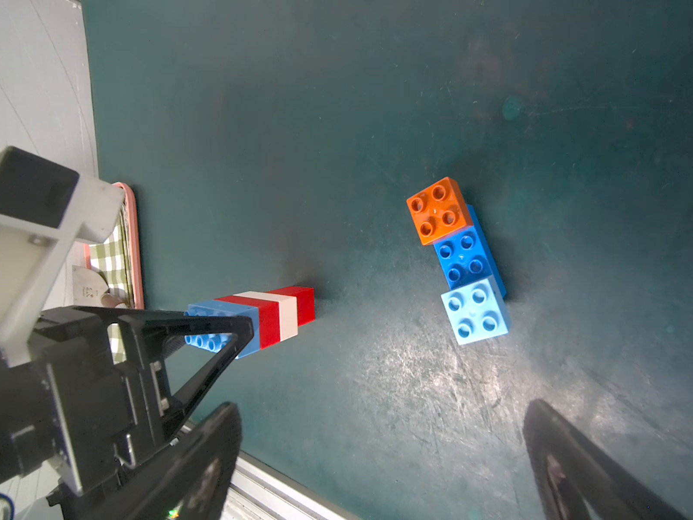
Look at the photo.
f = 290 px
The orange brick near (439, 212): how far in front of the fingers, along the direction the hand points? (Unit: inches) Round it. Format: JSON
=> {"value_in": 5}
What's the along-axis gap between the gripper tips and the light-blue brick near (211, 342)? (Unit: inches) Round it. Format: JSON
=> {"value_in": 4}
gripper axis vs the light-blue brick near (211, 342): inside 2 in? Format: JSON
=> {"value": false}
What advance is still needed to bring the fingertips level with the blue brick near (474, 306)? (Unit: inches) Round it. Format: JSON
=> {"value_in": 3}
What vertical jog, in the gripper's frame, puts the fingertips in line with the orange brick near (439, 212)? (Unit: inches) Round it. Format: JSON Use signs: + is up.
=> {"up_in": 1}
